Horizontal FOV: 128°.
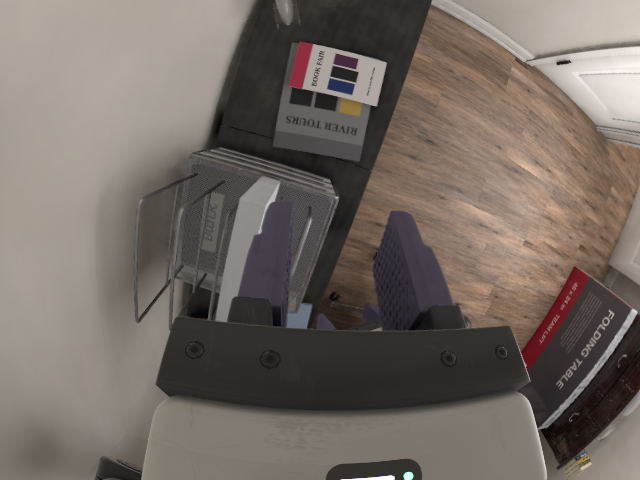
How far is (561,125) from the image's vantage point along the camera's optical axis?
1.303 m

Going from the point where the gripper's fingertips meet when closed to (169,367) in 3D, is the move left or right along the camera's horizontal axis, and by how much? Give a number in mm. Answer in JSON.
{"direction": "left", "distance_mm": 42}

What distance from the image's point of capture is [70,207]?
0.772 feet

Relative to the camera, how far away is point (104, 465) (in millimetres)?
168

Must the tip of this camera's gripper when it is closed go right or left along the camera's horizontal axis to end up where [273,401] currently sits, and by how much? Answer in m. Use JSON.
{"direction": "left", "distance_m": 0.018}

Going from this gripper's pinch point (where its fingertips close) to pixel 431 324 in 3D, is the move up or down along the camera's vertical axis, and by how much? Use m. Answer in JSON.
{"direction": "down", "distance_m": 0.026}

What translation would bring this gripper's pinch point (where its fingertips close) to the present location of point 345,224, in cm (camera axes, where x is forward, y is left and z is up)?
(60.4, -5.8, 3.9)

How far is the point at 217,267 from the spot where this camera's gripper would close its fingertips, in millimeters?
289

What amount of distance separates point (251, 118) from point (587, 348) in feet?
8.291

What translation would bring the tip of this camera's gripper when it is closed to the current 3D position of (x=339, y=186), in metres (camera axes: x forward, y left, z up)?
(0.566, -0.040, 0.131)

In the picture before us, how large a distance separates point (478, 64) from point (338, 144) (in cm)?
123.1

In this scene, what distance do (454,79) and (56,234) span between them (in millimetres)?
1657

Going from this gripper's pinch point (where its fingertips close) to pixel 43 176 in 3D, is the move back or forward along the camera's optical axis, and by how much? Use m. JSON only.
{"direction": "forward", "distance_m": 0.047}

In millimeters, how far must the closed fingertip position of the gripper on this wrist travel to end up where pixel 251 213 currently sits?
231

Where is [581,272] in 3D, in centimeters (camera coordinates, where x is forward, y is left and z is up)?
(161.8, -211.2, -26.3)

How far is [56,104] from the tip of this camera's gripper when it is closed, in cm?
28.3

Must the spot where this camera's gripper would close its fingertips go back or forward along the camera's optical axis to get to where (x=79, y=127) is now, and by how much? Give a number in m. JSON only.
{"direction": "forward", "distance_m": 0.079}

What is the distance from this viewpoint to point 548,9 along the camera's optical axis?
25.23 inches

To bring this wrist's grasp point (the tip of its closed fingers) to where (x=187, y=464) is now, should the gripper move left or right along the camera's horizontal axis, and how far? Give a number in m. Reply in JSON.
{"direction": "left", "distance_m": 0.033}

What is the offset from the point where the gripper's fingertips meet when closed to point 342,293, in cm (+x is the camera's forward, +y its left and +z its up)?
(155.1, -12.6, -32.0)
